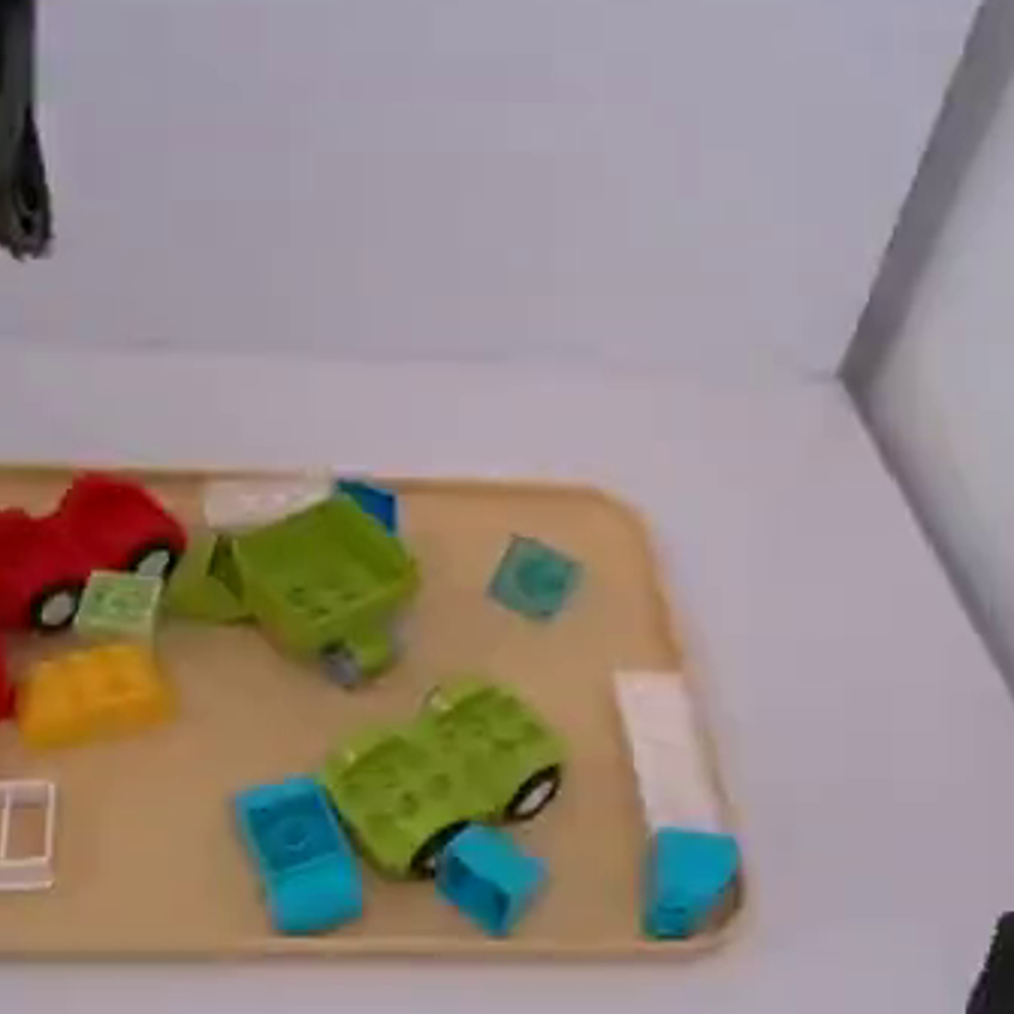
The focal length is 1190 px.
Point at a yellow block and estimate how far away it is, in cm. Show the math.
Position in the image: (104, 689)
Edges: (18, 713), (162, 677)
Apparent span = √((162 - 18)² + (713 - 677)²) = 148 px
True span ≈ 5.9 cm
Depth = focal length × true span / apparent span = 1190 × 5.9 / 148 = 47.4 cm
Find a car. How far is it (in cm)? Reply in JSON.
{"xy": [475, 762], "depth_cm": 47.4}
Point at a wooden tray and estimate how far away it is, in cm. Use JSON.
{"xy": [152, 867], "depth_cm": 45.1}
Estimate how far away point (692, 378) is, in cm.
74.7
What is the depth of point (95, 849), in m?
0.45
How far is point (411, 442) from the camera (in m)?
0.67
